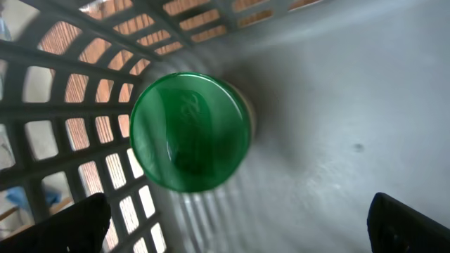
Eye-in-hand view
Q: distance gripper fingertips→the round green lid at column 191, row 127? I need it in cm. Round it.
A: The round green lid at column 191, row 127 is 4 centimeters away.
